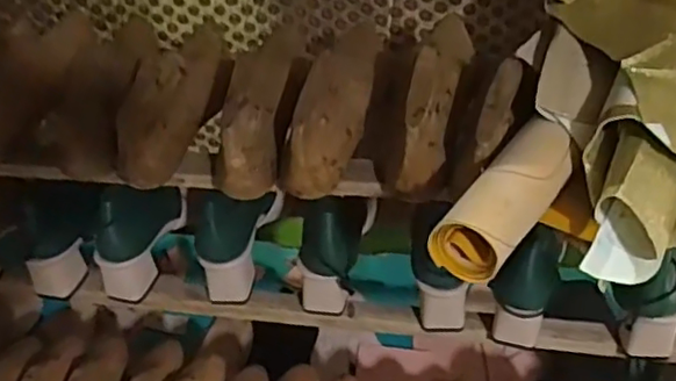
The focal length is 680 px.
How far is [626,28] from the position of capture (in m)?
0.564

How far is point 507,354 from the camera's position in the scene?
3.217ft

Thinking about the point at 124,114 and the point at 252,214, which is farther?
the point at 252,214

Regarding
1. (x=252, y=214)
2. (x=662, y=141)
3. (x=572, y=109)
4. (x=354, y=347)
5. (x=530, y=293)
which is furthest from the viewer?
(x=354, y=347)

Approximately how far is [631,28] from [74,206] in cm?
55.7

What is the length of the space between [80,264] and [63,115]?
0.810 feet

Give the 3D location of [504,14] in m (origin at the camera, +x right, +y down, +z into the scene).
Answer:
(0.205, -0.216, 0.841)

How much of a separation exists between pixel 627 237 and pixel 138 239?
504 mm

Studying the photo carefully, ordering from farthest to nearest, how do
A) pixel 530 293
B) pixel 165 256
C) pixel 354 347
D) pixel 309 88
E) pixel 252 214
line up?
pixel 165 256 > pixel 354 347 > pixel 252 214 > pixel 530 293 > pixel 309 88

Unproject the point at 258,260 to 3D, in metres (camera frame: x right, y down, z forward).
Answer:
(-0.131, 0.116, 1.129)

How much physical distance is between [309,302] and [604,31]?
1.294 feet

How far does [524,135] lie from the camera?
1.658ft

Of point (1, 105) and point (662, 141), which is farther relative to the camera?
point (1, 105)

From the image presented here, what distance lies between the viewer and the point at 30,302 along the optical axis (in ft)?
3.474

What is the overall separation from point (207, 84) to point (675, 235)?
17.65 inches

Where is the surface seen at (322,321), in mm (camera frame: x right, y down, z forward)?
(-17, 144, 752)

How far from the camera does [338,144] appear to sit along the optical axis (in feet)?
1.927

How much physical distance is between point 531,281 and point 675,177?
0.622 ft

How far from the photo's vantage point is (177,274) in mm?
1136

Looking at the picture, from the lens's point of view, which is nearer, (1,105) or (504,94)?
(504,94)

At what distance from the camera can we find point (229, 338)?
39.69 inches

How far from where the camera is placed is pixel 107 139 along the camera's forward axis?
0.637 metres

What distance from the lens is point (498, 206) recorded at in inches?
17.63
